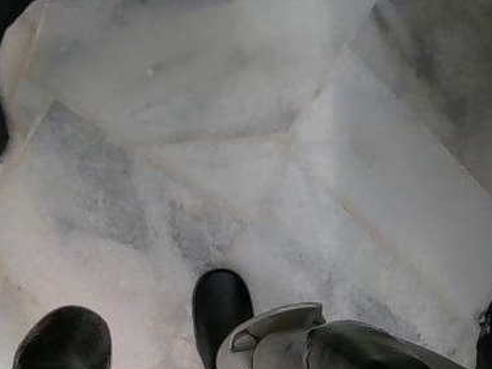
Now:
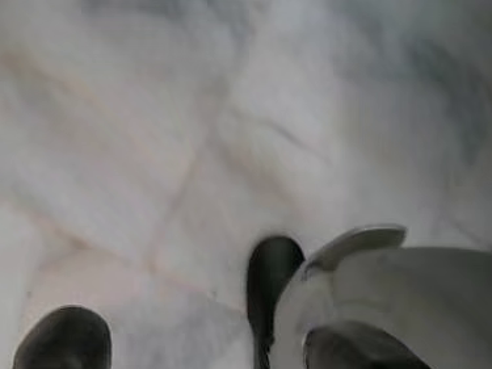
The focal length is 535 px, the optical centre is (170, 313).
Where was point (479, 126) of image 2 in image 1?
out of view
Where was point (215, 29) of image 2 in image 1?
[178, 263]
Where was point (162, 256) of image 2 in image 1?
out of view
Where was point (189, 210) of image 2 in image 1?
out of view
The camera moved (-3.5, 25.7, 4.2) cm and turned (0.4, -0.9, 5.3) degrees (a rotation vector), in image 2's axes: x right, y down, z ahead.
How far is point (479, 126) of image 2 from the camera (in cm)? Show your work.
In image 1: out of view, so can't triangulate
Estimated depth ≈ 58.1 cm
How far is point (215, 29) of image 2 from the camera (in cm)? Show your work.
In image 1: (178, 263)
Lens distortion: small
With the camera's turn undone = (178, 263) rotated by (-0.4, 0.9, -5.3) degrees = (182, 266)
Disparity in y = 266 − 29 = 237 px
Pixels from centre = 266 − 313 = -47 px
Depth = (focal length × move down − pixels from centre × move ahead) ÷ disparity = (535 × 25.7 − (-47) × 4.2) ÷ 237 = (13749.5 − (-197.4)) ÷ 237 = 13946.9 ÷ 237 = 58.8 cm
